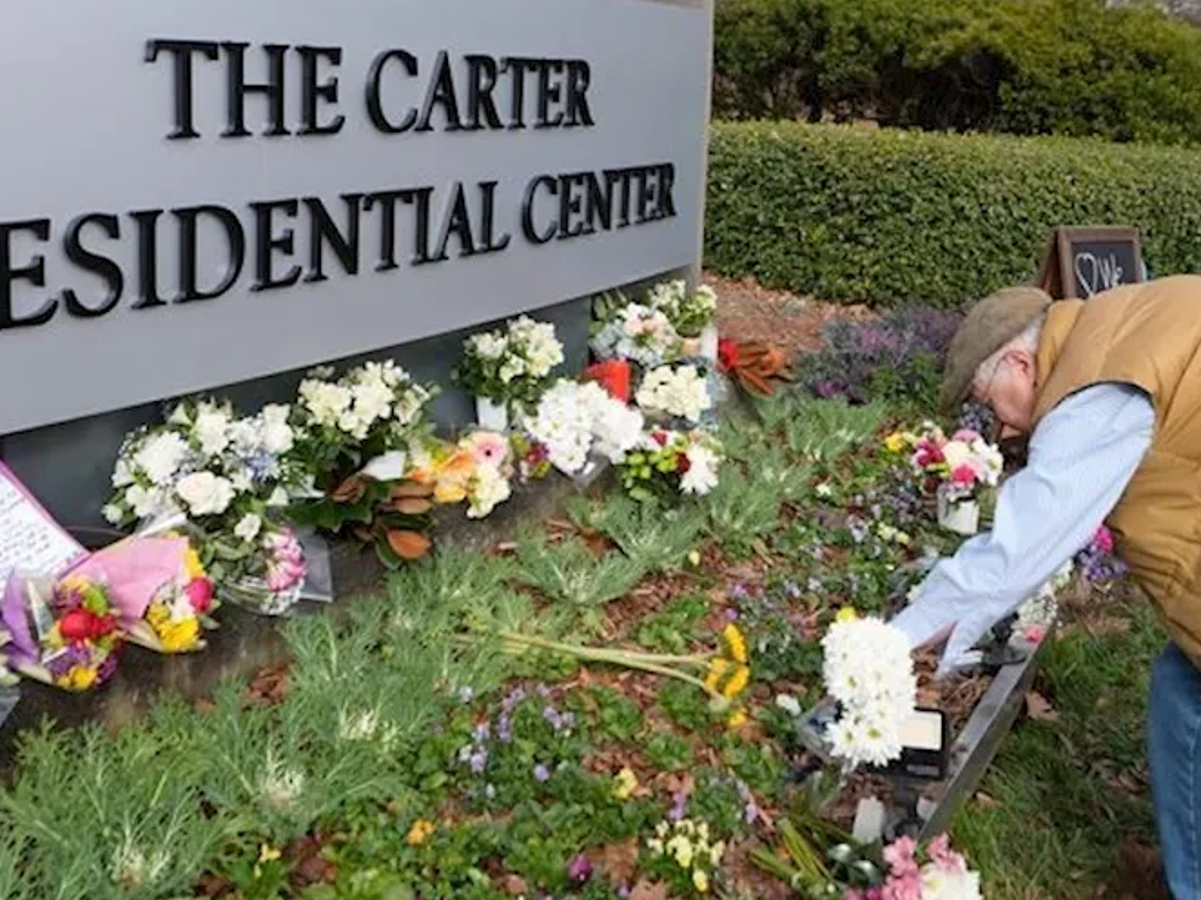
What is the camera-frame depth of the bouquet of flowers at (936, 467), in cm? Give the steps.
Edge pixels: (884, 447), (1003, 457)
Actual size parallel to the image plane ≈ 37.3 cm
Apparent size = √((1003 - 884)² + (457 - 447)²) = 119 px
Focal length ≈ 1370 px
Distance = focal length × actual size / apparent size = 1370 × 37.3 / 119 = 429.4 cm
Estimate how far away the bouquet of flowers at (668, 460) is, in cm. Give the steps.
Edge pixels: (613, 464), (722, 464)
Actual size parallel to the image plane ≈ 33.7 cm
Apparent size = 722 - 613 = 109 px
Distance = focal length × actual size / apparent size = 1370 × 33.7 / 109 = 423.6 cm
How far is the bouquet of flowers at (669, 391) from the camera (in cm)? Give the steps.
Edge pixels: (633, 399), (713, 399)
Actual size parallel to the image plane ≈ 26.3 cm
Apparent size = 713 - 633 = 80 px
Distance = focal length × actual size / apparent size = 1370 × 26.3 / 80 = 450.4 cm
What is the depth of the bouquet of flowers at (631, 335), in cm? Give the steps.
Edge pixels: (590, 340), (685, 341)
Actual size parallel to the image plane ≈ 35.2 cm
Apparent size = √((685 - 590)² + (341 - 340)²) = 95 px
Distance = focal length × actual size / apparent size = 1370 × 35.2 / 95 = 507.6 cm
